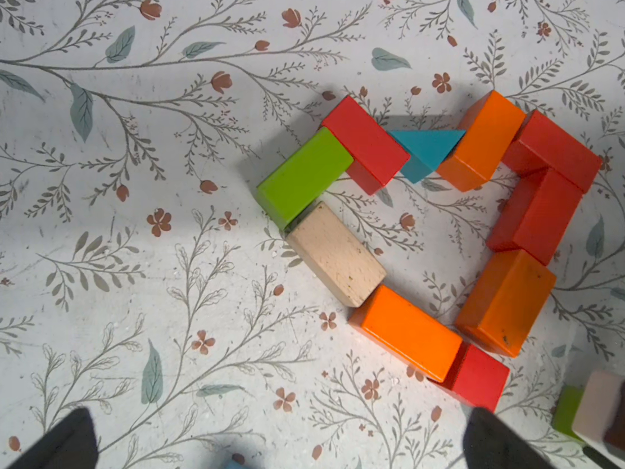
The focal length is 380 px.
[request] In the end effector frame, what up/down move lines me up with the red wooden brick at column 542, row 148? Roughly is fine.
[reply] Estimate: 6 millimeters up.
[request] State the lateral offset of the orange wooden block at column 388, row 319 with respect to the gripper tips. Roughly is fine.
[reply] Estimate: 67 millimeters right.
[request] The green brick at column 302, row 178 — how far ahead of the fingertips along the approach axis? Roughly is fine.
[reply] 160 millimeters more.
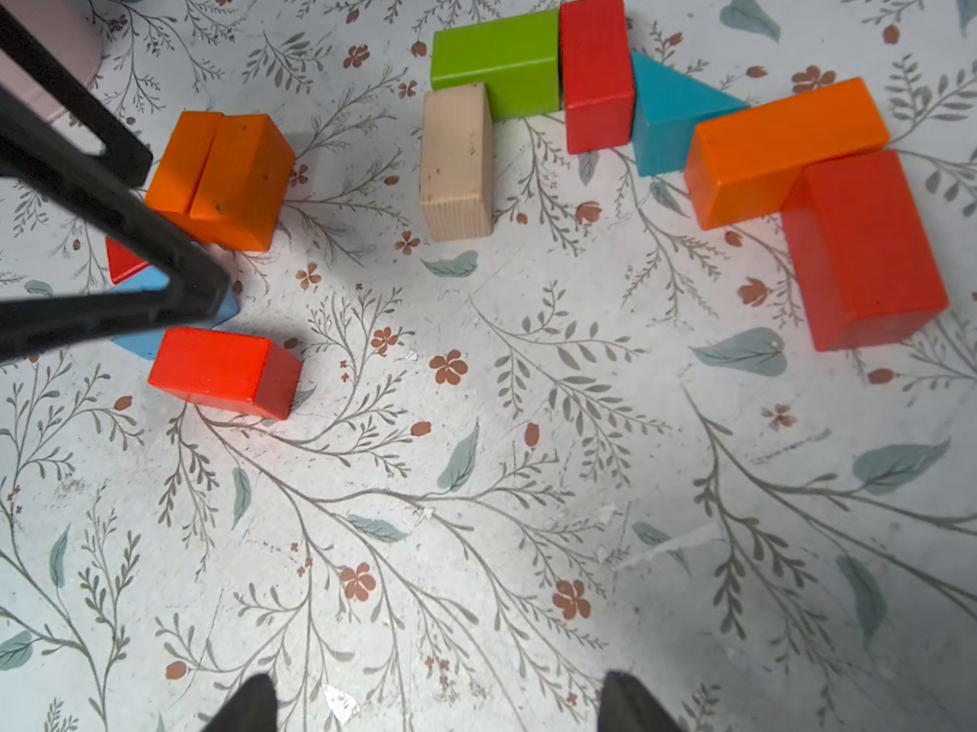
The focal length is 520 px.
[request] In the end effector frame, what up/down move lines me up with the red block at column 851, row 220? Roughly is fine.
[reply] Estimate: 62 millimeters up.
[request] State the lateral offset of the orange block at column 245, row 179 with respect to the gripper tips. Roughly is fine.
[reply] Estimate: 103 millimeters left.
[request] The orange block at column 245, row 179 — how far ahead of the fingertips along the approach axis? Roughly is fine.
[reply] 218 millimeters more.
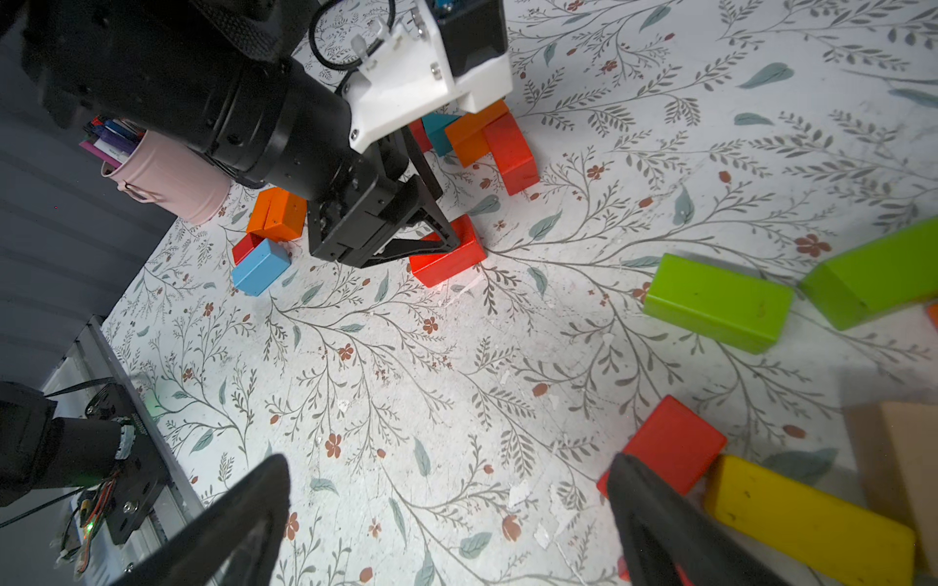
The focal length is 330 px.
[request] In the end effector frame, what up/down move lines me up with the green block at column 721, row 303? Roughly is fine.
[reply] Estimate: 1 millimeter up.
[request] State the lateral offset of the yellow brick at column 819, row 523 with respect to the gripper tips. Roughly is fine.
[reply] Estimate: 150 millimeters right.
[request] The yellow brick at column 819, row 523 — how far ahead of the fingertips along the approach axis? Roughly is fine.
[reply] 20 millimeters more.
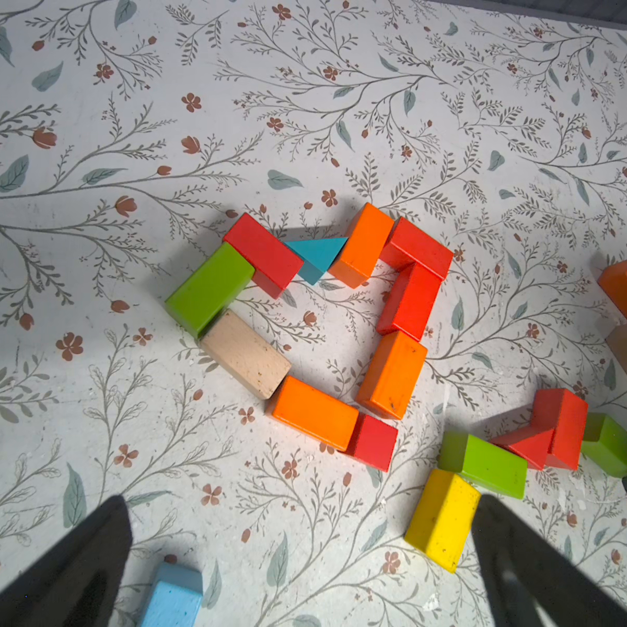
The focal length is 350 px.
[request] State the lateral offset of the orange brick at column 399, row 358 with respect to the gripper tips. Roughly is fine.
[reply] Estimate: 78 millimeters right.
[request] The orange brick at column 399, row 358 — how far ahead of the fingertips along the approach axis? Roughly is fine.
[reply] 169 millimeters more.
